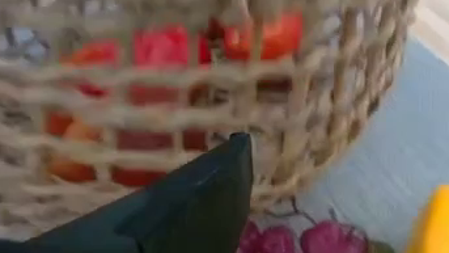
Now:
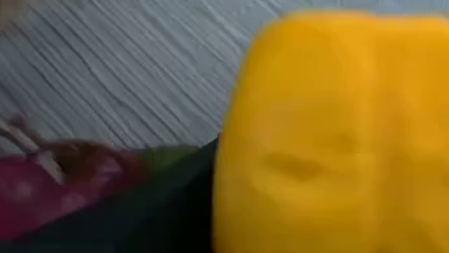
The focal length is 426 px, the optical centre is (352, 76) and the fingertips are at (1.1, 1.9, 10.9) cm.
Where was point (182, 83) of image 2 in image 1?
[372, 211]
